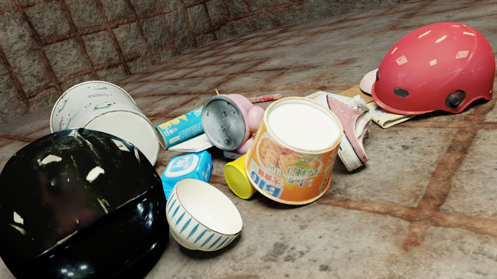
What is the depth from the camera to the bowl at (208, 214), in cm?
52.4
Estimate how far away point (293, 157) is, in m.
0.51
